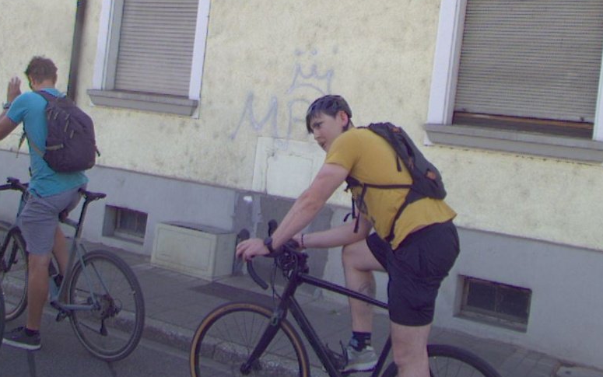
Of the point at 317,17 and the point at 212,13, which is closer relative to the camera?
the point at 317,17

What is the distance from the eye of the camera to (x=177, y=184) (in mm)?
8103

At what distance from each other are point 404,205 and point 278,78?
4.17 meters

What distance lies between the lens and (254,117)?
25.4 feet

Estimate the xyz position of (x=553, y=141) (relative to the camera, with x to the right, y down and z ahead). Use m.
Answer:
(2.01, -0.37, 6.33)

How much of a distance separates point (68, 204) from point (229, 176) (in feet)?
10.1

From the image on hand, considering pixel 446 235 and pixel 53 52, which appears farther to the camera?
pixel 53 52

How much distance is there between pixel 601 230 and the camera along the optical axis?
20.7ft

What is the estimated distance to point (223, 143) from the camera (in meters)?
7.92

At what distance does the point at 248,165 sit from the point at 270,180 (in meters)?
0.28

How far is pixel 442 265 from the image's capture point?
11.8ft

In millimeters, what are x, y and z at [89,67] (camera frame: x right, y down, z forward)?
(-2477, -1366, 8748)

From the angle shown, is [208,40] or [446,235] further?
[208,40]

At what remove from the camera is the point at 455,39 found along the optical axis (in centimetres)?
683

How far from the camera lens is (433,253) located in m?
3.61

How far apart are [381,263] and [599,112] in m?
3.24

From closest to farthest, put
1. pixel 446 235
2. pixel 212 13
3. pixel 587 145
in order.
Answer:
pixel 446 235, pixel 587 145, pixel 212 13

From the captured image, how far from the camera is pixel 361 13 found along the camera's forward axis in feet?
23.7

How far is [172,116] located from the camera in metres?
8.20

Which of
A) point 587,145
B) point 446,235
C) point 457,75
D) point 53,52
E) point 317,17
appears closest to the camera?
point 446,235

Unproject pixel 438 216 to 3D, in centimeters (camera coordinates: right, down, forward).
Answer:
(63, 12, 365)

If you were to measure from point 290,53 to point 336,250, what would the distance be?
12.5ft

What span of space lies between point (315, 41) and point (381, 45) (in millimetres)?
687
